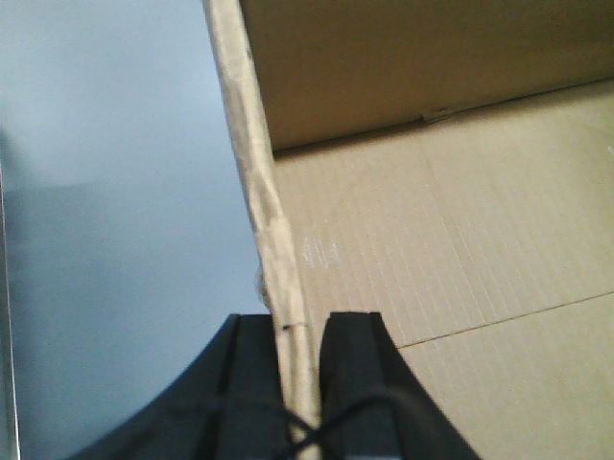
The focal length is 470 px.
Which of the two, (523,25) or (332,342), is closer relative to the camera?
(332,342)

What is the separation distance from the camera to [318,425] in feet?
0.285

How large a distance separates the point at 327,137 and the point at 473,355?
172mm

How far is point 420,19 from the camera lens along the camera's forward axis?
247 millimetres

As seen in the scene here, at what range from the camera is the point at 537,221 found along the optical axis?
0.323m

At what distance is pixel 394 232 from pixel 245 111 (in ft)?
0.682

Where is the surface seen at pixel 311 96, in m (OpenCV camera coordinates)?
(0.009, -0.068, 0.283)

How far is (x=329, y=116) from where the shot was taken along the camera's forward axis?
31.1cm

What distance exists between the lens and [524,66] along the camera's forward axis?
314mm

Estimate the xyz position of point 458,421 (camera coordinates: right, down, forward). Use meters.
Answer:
(0.091, 0.120, 0.272)

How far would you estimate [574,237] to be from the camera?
12.55 inches

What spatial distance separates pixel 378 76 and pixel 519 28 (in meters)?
0.087

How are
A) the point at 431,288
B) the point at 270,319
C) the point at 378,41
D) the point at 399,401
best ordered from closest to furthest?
1. the point at 399,401
2. the point at 270,319
3. the point at 378,41
4. the point at 431,288

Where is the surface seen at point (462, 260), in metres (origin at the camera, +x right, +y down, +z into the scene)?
(0.108, 0.032, 0.309)

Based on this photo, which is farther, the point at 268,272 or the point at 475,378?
the point at 475,378

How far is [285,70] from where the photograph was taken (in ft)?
0.826

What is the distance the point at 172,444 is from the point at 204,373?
0.019 m

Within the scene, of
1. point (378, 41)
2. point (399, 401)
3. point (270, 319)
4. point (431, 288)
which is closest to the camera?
point (399, 401)

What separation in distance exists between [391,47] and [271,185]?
17.3 cm

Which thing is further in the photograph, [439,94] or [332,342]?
[439,94]

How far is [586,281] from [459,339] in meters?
0.095

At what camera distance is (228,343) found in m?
0.097

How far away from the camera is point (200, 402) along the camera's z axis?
0.077m
